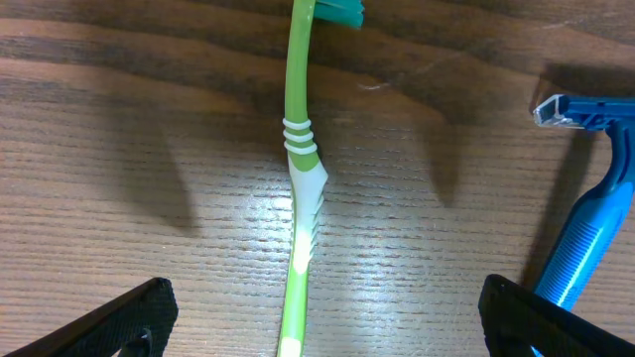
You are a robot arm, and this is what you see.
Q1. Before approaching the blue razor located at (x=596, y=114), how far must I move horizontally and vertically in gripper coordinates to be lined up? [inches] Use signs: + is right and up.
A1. [3.1, 1.9]

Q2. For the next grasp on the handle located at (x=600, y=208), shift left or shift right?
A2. right

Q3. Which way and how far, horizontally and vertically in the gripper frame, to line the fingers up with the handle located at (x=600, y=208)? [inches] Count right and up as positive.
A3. [3.4, 0.9]

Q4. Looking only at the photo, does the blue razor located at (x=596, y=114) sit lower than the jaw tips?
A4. no

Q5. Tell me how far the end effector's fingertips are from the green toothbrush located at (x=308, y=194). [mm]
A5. 29

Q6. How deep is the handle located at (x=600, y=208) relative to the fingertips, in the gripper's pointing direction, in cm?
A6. 1.2

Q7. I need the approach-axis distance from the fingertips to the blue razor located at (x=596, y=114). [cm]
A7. 1.9

